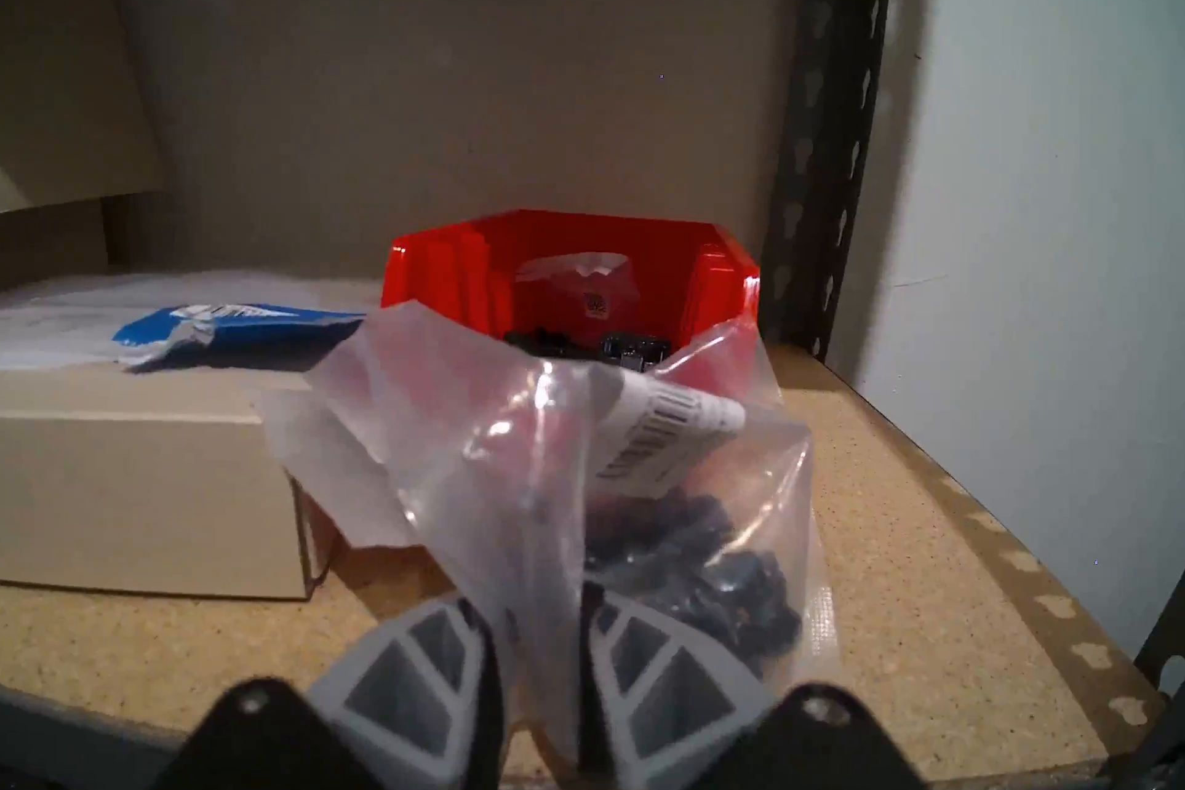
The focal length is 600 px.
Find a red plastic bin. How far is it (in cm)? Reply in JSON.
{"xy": [434, 274], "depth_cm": 18.7}
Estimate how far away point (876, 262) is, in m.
0.371
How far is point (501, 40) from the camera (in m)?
0.331
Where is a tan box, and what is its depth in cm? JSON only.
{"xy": [100, 478], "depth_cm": 12.1}
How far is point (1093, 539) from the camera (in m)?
0.448
